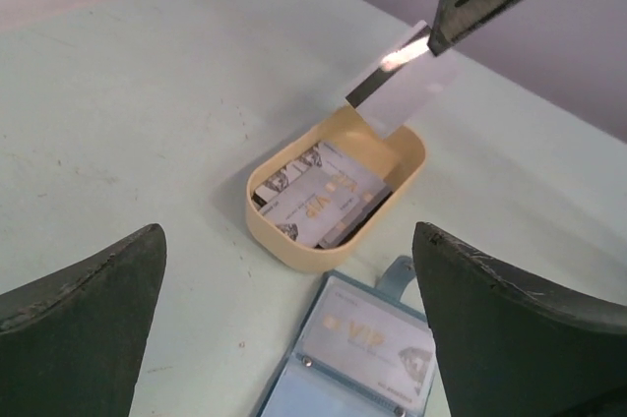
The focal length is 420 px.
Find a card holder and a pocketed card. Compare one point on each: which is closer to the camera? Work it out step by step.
Card holder: pixel (359, 363), depth ≈ 29.7 cm
Pocketed card: pixel (307, 209), depth ≈ 36.3 cm
Comparison: 29.7 < 36.3
Closer to the camera: card holder
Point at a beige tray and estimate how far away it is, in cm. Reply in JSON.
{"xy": [391, 156], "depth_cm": 44.5}
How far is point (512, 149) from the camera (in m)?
0.499
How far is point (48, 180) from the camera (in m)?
0.370
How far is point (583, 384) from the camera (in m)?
0.062
